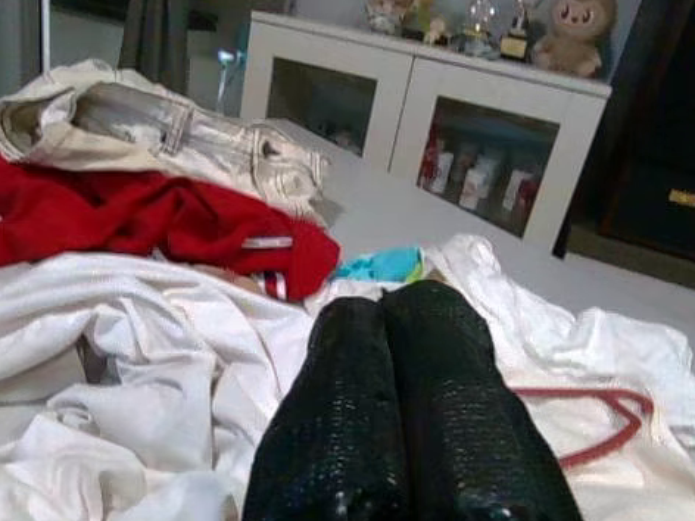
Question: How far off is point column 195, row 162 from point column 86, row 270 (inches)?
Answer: 10.0 inches

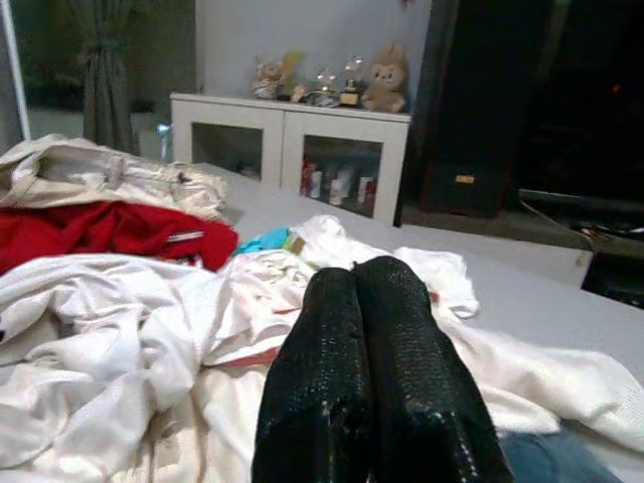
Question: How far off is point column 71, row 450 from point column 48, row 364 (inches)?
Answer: 3.4 inches

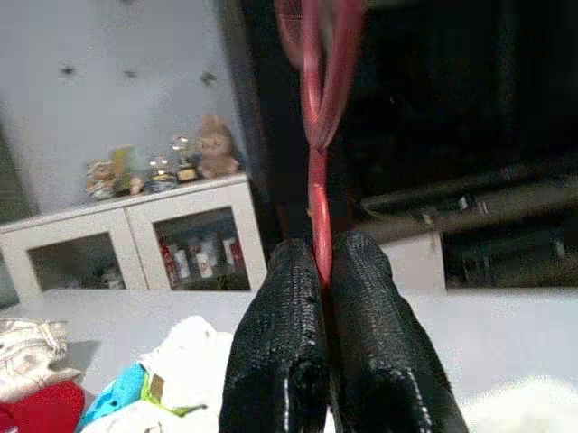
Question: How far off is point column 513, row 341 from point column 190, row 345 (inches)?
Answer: 14.5 inches

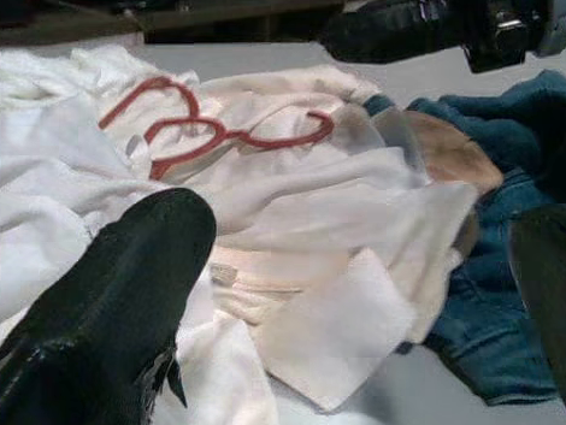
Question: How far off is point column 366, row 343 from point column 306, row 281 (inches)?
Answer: 1.9 inches

